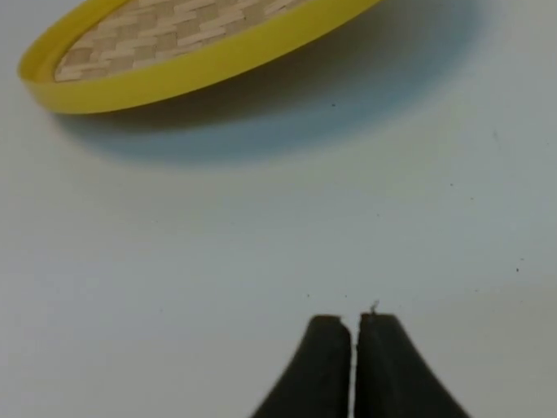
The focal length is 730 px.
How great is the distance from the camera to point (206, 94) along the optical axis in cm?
43.1

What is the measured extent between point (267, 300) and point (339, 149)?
0.328 ft

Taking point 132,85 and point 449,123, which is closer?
point 132,85

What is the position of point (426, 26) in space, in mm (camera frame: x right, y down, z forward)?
(91, -113, 445)

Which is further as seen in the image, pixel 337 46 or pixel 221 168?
pixel 337 46

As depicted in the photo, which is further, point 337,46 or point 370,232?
point 337,46

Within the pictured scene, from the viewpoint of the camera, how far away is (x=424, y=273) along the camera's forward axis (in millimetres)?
305

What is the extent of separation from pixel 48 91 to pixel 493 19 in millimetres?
259

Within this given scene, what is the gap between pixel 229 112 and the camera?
0.414 m

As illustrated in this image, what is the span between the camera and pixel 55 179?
1.301 ft

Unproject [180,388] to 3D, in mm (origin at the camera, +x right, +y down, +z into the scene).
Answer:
(-37, 68, 287)

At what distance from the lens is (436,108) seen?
38.4cm

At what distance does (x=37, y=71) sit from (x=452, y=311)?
0.904 feet

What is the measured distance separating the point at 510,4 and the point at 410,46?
75 millimetres

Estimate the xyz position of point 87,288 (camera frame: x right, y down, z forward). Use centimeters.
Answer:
(-8.4, 3.5, 33.4)

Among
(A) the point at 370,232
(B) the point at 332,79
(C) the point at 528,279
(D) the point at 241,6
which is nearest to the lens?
(C) the point at 528,279

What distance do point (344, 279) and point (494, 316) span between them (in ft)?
0.209

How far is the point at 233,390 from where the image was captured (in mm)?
281

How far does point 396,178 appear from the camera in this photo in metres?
0.350

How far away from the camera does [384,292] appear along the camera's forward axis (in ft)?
0.989

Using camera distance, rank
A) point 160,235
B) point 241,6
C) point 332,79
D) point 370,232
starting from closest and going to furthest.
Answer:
point 370,232
point 160,235
point 332,79
point 241,6

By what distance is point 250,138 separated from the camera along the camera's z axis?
393mm

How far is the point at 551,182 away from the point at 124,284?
0.649ft
